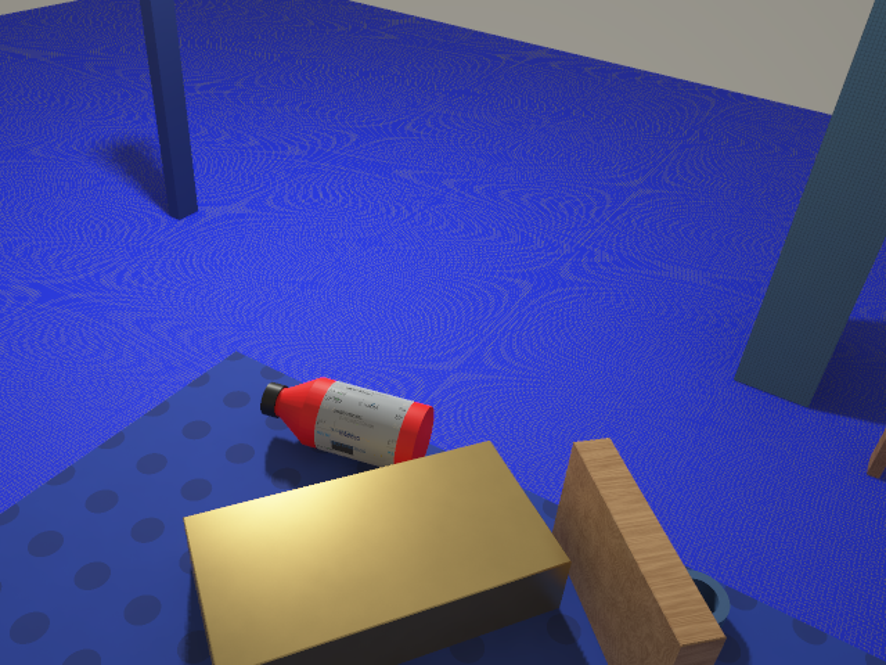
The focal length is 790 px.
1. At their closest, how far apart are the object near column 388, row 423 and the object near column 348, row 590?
1.5 centimetres
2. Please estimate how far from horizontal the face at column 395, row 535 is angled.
0 deg
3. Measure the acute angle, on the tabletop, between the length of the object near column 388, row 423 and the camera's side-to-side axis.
18 deg
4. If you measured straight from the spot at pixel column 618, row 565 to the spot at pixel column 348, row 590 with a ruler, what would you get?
17.9 centimetres
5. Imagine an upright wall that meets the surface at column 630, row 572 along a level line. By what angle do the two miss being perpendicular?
90 deg
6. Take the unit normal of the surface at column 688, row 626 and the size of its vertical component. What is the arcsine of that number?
90 deg
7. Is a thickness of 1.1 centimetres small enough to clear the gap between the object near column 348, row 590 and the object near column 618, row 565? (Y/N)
Y
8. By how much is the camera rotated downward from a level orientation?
35 deg
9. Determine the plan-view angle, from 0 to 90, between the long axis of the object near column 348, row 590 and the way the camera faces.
63 deg
